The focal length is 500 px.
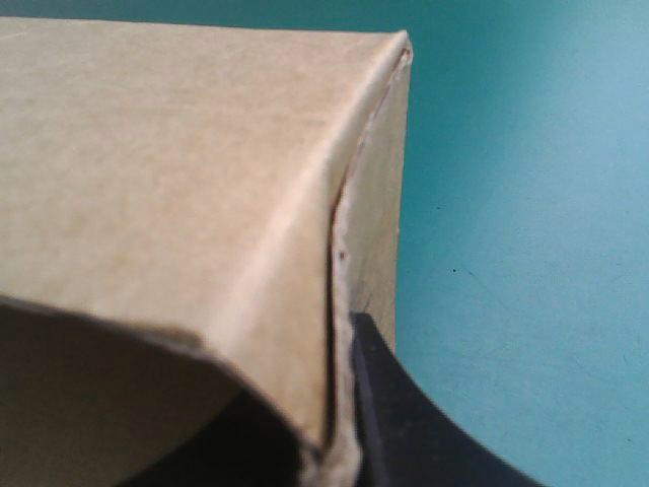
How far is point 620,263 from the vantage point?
10.47 inches

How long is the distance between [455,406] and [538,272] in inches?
3.44

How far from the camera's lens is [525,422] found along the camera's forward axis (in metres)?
0.225

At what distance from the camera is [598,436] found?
0.217m

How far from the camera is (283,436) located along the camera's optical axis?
71 millimetres

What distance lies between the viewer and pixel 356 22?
44.0 centimetres

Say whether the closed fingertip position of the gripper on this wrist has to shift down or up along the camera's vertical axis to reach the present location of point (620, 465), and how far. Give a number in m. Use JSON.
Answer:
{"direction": "down", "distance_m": 0.070}

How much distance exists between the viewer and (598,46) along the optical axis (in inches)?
14.68

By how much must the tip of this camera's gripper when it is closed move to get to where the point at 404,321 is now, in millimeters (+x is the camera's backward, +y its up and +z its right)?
(-139, -21, 41)

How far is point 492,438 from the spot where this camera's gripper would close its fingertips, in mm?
140

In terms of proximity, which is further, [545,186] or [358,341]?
[545,186]

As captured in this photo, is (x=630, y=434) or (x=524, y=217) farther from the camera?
(x=524, y=217)

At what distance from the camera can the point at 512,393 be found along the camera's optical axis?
9.19 inches

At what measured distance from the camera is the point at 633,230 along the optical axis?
0.276m

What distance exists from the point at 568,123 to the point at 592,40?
9.5cm

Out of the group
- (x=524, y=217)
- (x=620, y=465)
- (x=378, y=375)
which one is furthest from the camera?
(x=524, y=217)

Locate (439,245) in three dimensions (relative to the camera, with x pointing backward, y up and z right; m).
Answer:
(-0.286, -0.014, 0.066)

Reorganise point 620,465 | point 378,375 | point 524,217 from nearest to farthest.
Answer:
1. point 378,375
2. point 620,465
3. point 524,217

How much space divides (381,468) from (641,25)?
432 mm

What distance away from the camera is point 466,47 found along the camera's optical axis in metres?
0.394

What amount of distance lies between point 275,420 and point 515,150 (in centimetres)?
28.9

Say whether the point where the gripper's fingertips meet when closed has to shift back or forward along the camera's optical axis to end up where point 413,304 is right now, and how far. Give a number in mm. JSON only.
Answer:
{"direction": "forward", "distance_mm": 144}

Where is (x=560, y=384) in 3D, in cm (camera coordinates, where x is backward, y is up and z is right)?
(-23.3, -7.6, 10.9)

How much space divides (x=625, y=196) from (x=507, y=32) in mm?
174

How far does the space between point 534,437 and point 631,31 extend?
12.42 inches

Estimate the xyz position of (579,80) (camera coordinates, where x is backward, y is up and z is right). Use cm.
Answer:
(-35.4, 9.8, 17.9)

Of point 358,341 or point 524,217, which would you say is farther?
point 524,217
